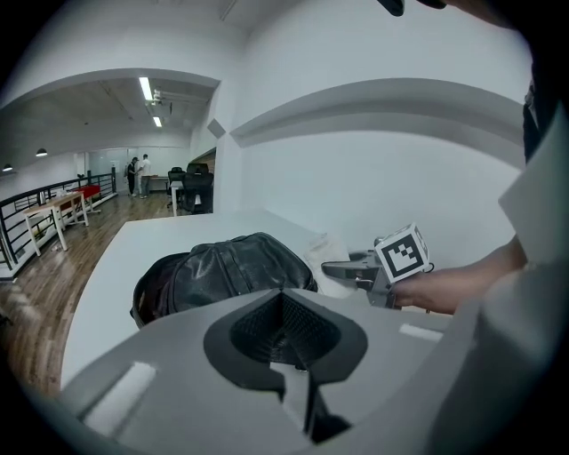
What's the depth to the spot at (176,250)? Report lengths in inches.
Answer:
About 16.5 inches.
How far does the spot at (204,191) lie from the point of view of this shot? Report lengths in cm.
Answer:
Somewhere near 200.3 centimeters.
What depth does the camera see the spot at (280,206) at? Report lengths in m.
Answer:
That's 1.007 meters.
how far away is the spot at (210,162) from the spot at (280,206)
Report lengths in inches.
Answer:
That's roughly 96.1 inches.
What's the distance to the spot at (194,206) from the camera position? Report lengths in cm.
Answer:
Close to 196.1 centimeters.
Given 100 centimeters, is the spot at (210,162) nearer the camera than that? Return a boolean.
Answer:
False
